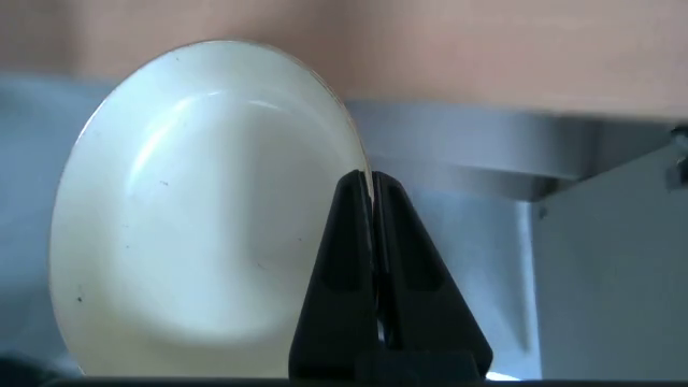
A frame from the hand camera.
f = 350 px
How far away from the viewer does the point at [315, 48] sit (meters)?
0.231 meters
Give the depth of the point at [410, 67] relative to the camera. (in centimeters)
21.3 centimeters
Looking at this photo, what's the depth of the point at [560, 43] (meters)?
0.190 meters
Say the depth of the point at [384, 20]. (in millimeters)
219 millimeters
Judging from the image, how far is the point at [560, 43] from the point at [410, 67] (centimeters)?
8.2 centimeters
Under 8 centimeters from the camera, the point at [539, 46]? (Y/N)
N
